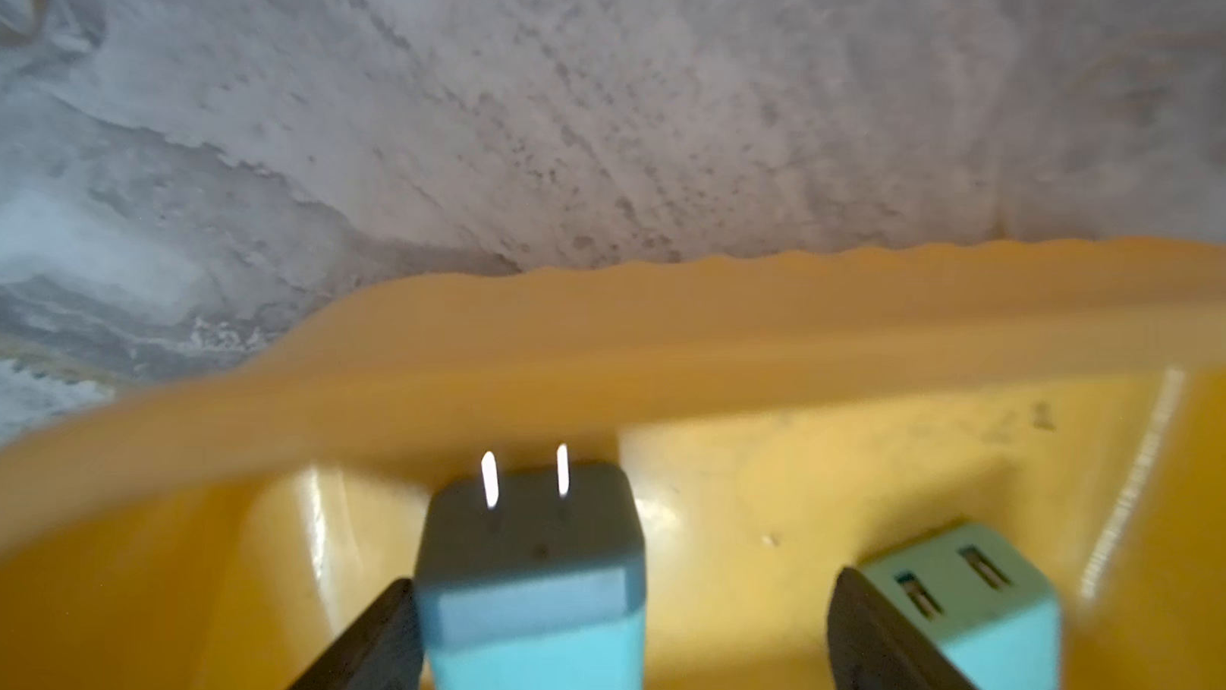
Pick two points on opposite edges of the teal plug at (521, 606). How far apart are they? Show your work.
Real span ≈ 3.9 cm
Opposite edges: (417, 610), (646, 602)
Apparent span = √((646 − 417)² + (610 − 602)²) = 229 px
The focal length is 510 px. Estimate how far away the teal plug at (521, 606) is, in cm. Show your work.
Depth = focal length × real span ÷ apparent span = 510 × 3.9 ÷ 229 = 8.7 cm
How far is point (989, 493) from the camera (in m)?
0.137
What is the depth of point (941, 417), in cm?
12.5
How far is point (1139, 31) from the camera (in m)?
0.103
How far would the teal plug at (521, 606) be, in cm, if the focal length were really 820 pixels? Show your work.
Depth = focal length × real span ÷ apparent span = 820 × 3.9 ÷ 229 = 14.0 cm
